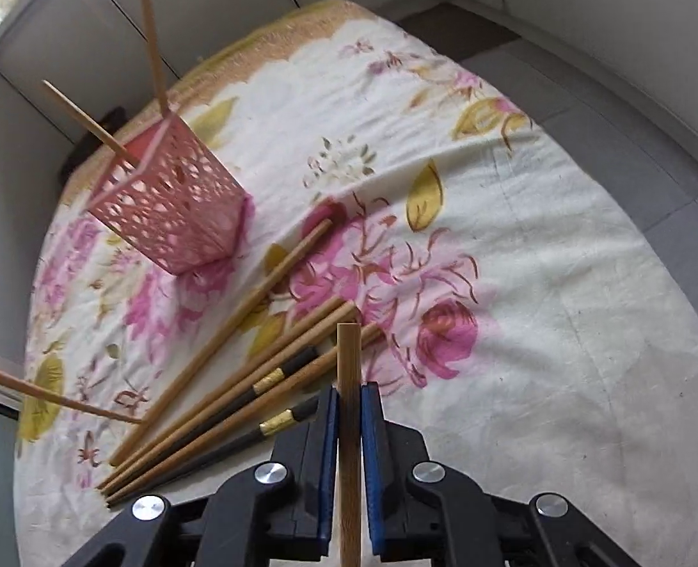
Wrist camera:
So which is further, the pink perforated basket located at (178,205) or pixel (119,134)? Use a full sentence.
Between the pink perforated basket located at (178,205) and pixel (119,134), the one lying at greater depth is pixel (119,134).
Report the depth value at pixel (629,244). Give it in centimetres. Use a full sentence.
The z-distance from the camera to pixel (629,244) is 16.5 centimetres.
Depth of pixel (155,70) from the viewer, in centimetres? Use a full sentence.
The distance from the camera to pixel (155,70) is 22.1 centimetres.
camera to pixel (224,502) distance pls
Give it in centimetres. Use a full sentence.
Relative to the camera, pixel (224,502) sits at a depth of 6.7 centimetres.
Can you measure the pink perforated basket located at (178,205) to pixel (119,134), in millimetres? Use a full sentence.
The pink perforated basket located at (178,205) and pixel (119,134) are 499 millimetres apart.
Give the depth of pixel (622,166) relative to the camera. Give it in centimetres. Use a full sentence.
The distance from the camera to pixel (622,166) is 52.7 centimetres.
